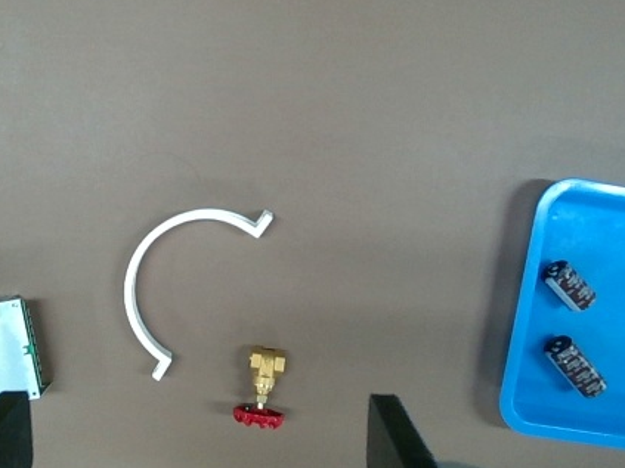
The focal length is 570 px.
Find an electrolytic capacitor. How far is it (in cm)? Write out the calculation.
Position in the image: (560, 349)
Edge pixels: (551, 338), (598, 395)
Size in the image = sqrt((598 - 551)^2 + (395 - 338)^2) = 74 px
True size ≈ 7.1 cm
Depth = focal length * true size / size in the image = 570 * 7.1 / 74 = 54.7 cm
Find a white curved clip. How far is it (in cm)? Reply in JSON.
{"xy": [198, 216], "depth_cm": 55.3}
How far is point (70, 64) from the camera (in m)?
0.56
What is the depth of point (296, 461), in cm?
59.5
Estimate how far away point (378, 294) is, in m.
0.59
